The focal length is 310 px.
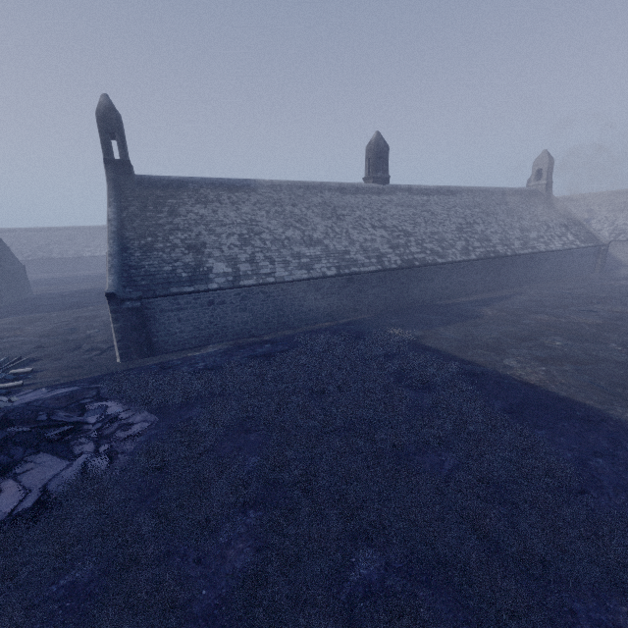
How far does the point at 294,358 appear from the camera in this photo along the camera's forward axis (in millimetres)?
12938

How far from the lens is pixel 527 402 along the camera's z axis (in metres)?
9.61

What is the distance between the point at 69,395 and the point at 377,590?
11.1 m

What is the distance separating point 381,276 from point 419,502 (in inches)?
630

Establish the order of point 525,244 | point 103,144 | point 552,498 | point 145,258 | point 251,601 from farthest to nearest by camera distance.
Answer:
point 525,244
point 103,144
point 145,258
point 552,498
point 251,601

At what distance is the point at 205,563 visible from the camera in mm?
5297

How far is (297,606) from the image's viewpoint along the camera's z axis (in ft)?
14.4

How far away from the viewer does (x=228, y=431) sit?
29.2 ft

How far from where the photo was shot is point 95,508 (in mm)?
6293

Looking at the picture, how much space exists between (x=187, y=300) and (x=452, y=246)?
19436mm

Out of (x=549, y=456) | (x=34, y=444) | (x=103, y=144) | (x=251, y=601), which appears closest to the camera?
(x=251, y=601)

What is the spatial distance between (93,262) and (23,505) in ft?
236

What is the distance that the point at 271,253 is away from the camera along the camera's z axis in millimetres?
18172

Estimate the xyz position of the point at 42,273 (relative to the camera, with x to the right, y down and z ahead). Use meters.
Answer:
(-53.03, -7.96, 61.38)

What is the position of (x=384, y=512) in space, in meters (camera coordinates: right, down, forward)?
(1.27, 3.61, 5.70)

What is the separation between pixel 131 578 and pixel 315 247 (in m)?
17.1

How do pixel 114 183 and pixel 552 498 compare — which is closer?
pixel 552 498

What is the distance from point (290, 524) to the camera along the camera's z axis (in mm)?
5695

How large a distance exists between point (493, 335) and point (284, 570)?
14.6 m

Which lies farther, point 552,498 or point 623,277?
point 623,277

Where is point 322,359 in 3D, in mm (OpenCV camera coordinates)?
(341, 1865, 12836)

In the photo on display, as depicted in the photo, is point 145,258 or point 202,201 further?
point 202,201

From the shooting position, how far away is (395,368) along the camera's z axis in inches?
470
